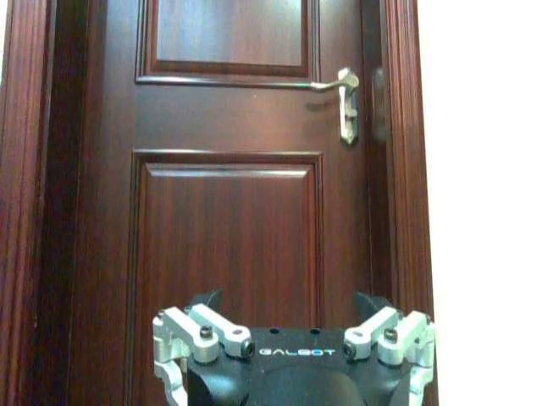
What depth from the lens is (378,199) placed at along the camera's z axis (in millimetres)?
644

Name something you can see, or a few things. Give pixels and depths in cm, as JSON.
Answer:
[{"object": "single metal lever handle", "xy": [343, 96], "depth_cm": 70.5}]

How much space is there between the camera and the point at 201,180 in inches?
26.33

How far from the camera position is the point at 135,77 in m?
0.678

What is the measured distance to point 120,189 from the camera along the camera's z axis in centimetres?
64.8

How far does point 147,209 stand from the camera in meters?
0.650

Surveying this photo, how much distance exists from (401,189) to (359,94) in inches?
9.27

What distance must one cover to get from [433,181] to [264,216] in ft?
1.276

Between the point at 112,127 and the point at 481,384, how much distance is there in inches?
36.90

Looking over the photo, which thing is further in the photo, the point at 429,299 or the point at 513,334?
the point at 513,334

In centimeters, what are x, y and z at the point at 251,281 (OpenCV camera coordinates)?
(-5.5, 13.3, 65.6)

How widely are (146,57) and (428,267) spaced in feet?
2.457

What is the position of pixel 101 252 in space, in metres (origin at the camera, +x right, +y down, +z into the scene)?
(-0.399, 0.079, 0.631)

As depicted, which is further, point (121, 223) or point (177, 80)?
point (177, 80)

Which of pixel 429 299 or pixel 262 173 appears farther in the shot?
pixel 262 173

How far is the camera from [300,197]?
2.248 ft

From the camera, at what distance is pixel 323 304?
0.663 m

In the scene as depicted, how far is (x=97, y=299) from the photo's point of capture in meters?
0.621
